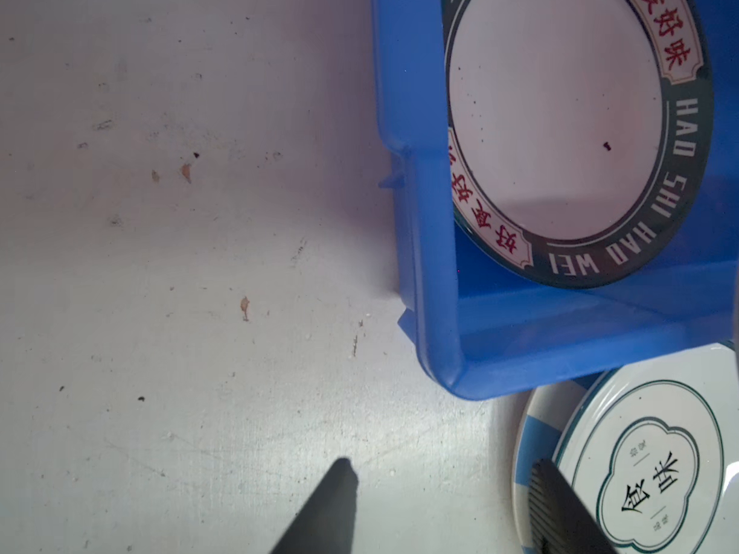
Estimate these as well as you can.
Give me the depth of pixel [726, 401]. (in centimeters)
about 24.7 centimeters
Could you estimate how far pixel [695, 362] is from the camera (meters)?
about 0.235 meters
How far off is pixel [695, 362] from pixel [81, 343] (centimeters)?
about 33.8 centimeters
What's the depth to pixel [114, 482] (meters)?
about 0.209 meters
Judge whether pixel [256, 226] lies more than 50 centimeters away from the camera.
no
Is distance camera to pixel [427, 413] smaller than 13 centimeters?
no
